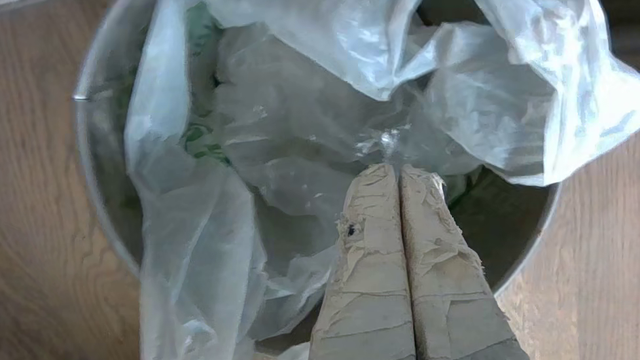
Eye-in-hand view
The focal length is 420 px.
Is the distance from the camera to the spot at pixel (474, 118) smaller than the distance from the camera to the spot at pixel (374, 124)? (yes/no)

Yes.

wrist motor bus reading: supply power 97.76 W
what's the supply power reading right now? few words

97.76 W

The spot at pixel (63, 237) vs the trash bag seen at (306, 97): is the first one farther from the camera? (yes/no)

Yes.

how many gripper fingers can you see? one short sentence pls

There are two gripper fingers in view.

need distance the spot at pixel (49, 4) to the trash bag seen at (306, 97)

0.338 m.

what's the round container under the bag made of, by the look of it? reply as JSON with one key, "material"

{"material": "metal"}

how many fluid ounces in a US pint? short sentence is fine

A US pint is 16 US fluid ounces.

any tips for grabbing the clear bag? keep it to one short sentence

Pinch a loose fold and lift slowly so the thin film doesn't tear or snag.

